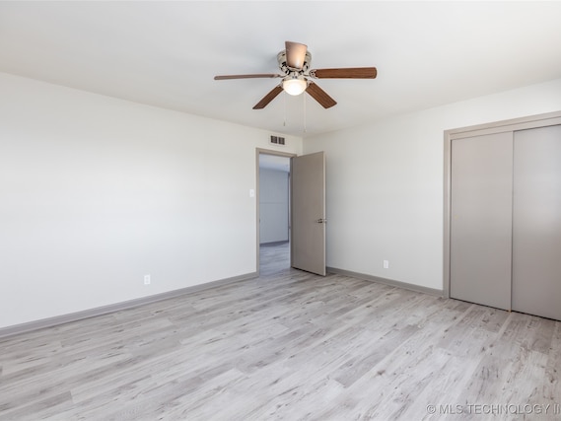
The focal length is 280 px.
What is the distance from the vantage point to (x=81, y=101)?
3.16 meters

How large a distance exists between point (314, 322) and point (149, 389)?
1584 millimetres

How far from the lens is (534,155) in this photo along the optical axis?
2.94 m

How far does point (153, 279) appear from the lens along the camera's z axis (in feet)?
12.0

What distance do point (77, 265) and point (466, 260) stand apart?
179 inches

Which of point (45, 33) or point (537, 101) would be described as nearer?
point (45, 33)

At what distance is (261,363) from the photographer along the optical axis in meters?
2.21

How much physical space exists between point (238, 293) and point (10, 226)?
8.22 feet

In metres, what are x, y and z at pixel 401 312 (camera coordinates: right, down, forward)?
(1.39, 1.16, 3.15)

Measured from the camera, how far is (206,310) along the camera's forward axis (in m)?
3.33

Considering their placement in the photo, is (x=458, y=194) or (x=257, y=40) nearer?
(x=257, y=40)

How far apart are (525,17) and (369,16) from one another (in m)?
1.08

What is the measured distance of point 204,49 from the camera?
7.65ft

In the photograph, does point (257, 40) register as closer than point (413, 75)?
Yes

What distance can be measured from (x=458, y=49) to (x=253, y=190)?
3.27m

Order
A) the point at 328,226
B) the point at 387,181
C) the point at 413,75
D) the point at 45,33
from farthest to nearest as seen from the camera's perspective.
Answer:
the point at 328,226
the point at 387,181
the point at 413,75
the point at 45,33

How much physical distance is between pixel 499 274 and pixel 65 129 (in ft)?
16.8

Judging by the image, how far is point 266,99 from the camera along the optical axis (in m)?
2.69

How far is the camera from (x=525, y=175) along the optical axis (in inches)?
118

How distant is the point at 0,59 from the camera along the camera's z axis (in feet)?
8.35

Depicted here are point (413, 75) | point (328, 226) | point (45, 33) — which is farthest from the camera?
point (328, 226)

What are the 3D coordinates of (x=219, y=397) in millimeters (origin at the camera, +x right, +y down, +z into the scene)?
(-395, 1221, 1843)

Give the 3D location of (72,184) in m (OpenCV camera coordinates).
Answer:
(-2.24, -0.28, 3.11)
